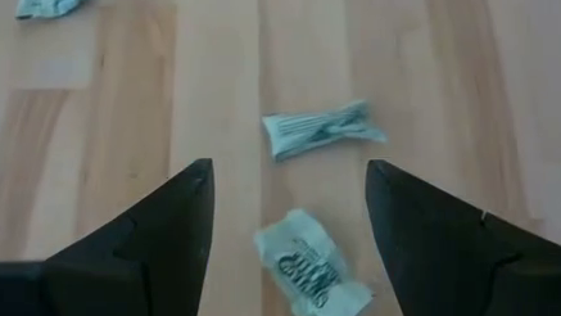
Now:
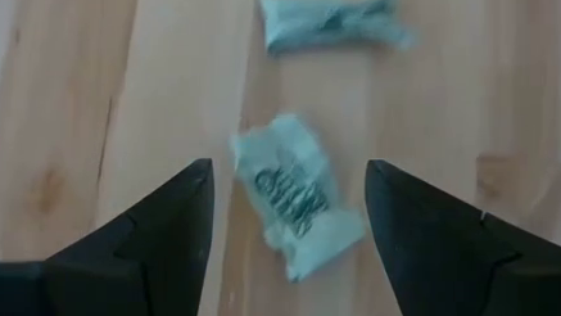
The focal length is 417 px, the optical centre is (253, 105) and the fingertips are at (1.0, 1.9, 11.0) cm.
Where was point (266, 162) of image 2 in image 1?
[285, 250]
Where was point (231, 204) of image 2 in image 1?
[263, 289]
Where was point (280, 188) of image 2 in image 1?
[299, 269]
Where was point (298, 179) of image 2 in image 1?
[312, 260]
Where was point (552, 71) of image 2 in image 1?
[509, 142]
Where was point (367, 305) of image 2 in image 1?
out of view
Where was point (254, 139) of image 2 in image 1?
[273, 233]
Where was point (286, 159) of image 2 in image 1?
[301, 246]
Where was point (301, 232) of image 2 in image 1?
[320, 303]
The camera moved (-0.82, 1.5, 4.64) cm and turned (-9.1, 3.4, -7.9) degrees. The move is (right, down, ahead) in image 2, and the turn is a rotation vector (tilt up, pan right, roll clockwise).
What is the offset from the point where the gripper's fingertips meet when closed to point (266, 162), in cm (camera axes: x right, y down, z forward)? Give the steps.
Match in image 1: (285, 250)
Lens distortion: small
Without the rotation = (285, 250) rotated by (9.1, -3.4, 7.9) degrees = (245, 180)
Disparity in x = 245 - 266 = -21 px
Pixels from centre = 245 - 253 = -8 px
Depth = (focal length * move right - pixels from centre * move ahead) / disparity = (417 * (-0.82) - (-8) * 4.64) / (-21) = (-341.94 - (-37.12)) / (-21) = -304.82 / (-21) = 14.5 cm
Right of the camera = (x - centre x) * depth / focal length = (266 - 253) * 14.5 / 417 = 0.5 cm
Down from the camera = (y - centre y) * depth / focal length = (162 - 105) * 14.5 / 417 = 2.0 cm
From the fingertips = (right, down, depth) - fingertips = (0.5, 2.0, 14.5) - (1.0, 1.9, 11.0) = (-0.5, 0.1, 3.5) cm
If I closed now, would that point be between the fingertips? no
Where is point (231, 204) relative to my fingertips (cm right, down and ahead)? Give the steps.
Match in image 1: (263, 289)
Lens distortion: small
Without the rotation = (263, 289) rotated by (9.1, -3.4, 7.9) degrees = (219, 213)
Disparity in x = 219 - 231 = -12 px
Pixels from centre = 219 - 253 = -34 px
Depth = (focal length * move right - pixels from centre * move ahead) / disparity = (417 * (-0.82) - (-34) * 4.64) / (-12) = (-341.94 - (-157.76)) / (-12) = -184.18 / (-12) = 15.3 cm
Right of the camera = (x - centre x) * depth / focal length = (231 - 253) * 15.3 / 417 = -0.8 cm
Down from the camera = (y - centre y) * depth / focal length = (204 - 105) * 15.3 / 417 = 3.6 cm
From the fingertips = (right, down, depth) - fingertips = (-0.8, 3.6, 15.3) - (1.0, 1.9, 11.0) = (-1.8, 1.7, 4.3) cm
If I closed now, would that point be between the fingertips? no
